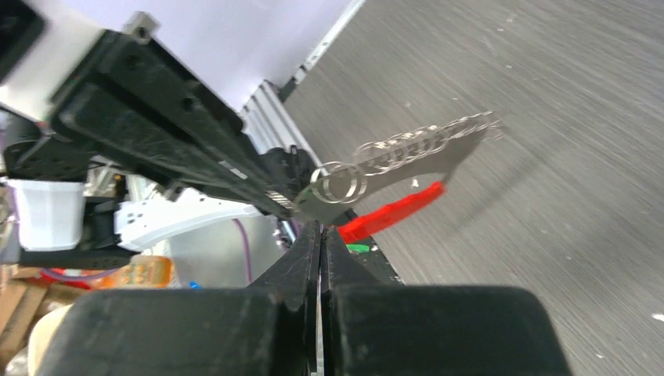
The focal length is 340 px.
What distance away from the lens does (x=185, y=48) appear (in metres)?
0.60

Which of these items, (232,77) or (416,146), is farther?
(232,77)

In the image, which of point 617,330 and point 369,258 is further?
point 369,258

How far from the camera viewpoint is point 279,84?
0.75m

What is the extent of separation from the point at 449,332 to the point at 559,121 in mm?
439

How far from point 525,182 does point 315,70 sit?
414mm

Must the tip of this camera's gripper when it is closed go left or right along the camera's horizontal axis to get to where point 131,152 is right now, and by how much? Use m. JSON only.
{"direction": "left", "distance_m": 0.097}

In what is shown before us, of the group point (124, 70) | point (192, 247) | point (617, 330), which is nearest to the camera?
point (124, 70)

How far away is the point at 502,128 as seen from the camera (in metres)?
0.42

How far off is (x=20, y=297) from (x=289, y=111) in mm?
2685

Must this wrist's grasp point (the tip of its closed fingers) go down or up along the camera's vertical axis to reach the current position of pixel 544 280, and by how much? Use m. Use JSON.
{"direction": "down", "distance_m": 0.077}

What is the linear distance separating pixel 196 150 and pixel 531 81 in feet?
1.32

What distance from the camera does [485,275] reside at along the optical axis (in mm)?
399

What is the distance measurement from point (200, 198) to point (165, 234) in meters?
0.08

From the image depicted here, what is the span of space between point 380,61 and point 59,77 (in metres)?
0.47

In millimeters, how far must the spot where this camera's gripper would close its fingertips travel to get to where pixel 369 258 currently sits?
362

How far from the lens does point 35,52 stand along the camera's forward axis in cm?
15.1

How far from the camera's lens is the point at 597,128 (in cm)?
35.8

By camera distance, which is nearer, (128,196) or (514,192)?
(514,192)

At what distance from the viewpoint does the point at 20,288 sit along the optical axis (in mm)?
2233

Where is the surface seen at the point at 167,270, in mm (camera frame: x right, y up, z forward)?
(-377, -184, 790)

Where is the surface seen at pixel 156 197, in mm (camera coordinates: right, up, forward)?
(-233, -6, 460)

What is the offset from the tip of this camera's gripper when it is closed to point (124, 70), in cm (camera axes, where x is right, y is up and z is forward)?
(-9.5, 7.6, 1.2)

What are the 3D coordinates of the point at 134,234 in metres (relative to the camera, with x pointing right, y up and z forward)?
(-0.259, -0.057, 0.450)

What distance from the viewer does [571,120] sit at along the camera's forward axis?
0.37 metres

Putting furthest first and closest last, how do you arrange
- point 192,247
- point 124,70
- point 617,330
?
point 192,247 → point 617,330 → point 124,70

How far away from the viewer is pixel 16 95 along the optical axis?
152 mm
